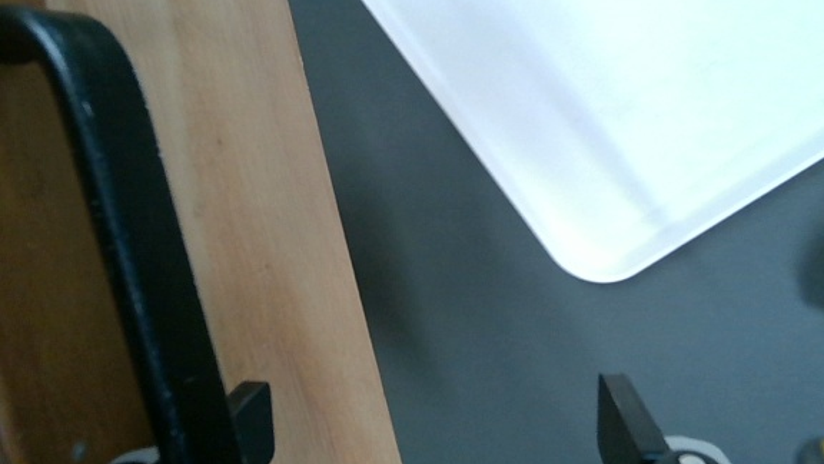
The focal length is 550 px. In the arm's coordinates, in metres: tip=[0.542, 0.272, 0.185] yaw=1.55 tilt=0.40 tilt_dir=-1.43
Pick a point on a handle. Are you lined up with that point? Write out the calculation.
Handle: pixel (129, 237)
Spot straight below the gripper: (578, 220)
Gap right in the image ≈ -0.019 m
Gap up in the image ≈ 0.059 m, ignoring height (the point only appears below the landing spot because of the viewpoint)
Image right, in the arm's axes = (cos(yaw), sin(yaw)) = (cos(1.55), sin(1.55)) = (0.021, 1.000)
Image up, in the arm's axes = (-sin(yaw), cos(yaw)) = (-1.000, 0.021)
Move = gap right · image right + gap up · image up = -0.019 · (0.021, 1.000) + 0.059 · (-1.000, 0.021) = (-0.059, -0.018) m
New position = tip + move = (0.542, 0.272) + (-0.059, -0.018) = (0.483, 0.254) m
Distance to move = √((-0.059)² + (-0.018)²) = 0.062 m
Lined up (within 0.02 m)? 0.062 ≥ 0.02, so no
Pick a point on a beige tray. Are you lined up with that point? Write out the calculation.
Beige tray: pixel (644, 22)
Spot straight below the gripper: (578, 220)
Gap right in the image ≈ 0.035 m
Gap up in the image ≈ 0.116 m
Image right, in the arm's axes = (cos(yaw), sin(yaw)) = (cos(1.55), sin(1.55)) = (0.021, 1.000)
Image up, in the arm's axes = (-sin(yaw), cos(yaw)) = (-1.000, 0.021)
Move = gap right · image right + gap up · image up = 0.035 · (0.021, 1.000) + 0.116 · (-1.000, 0.021) = (-0.115, 0.037) m
New position = tip + move = (0.542, 0.272) + (-0.115, 0.037) = (0.427, 0.309) m
Distance to move = √((-0.115)² + 0.037²) = 0.121 m
Lined up (within 0.02 m)? 0.121 ≥ 0.02, so no
